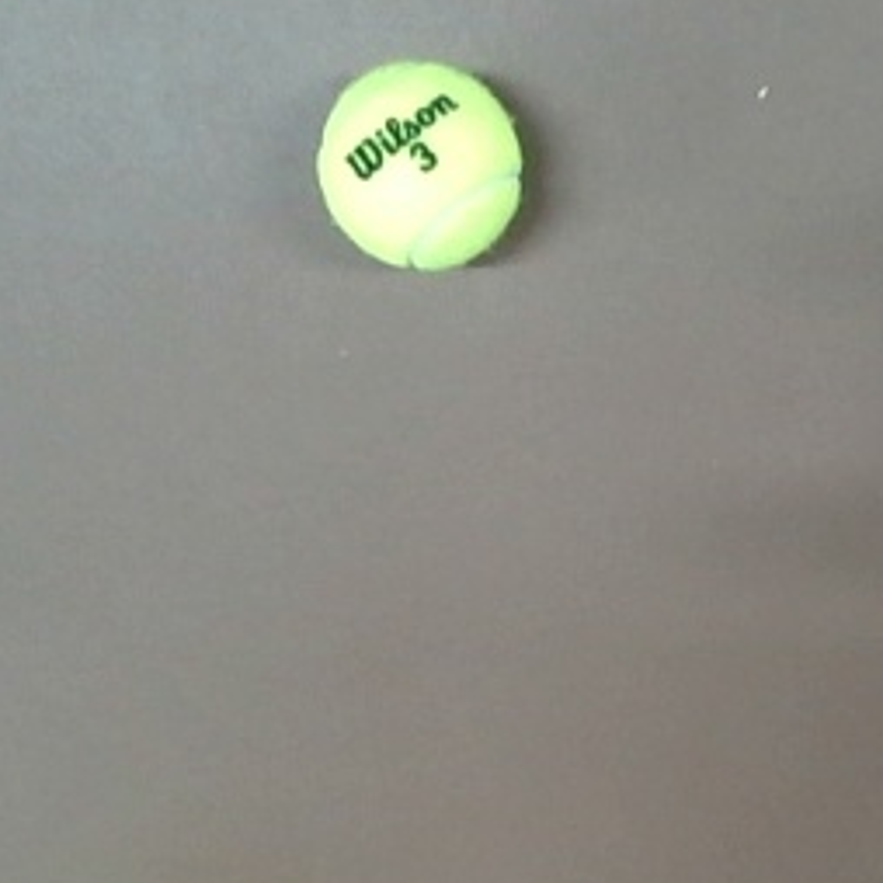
1. how wide the ball seen at (418, 161) is?
2.6 inches.
